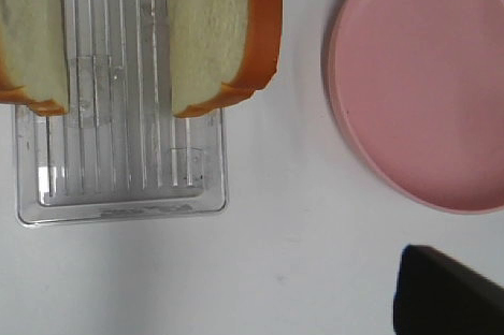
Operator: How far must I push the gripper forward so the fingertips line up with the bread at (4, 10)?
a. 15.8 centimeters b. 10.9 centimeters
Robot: a
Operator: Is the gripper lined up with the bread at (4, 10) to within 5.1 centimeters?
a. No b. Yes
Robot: a
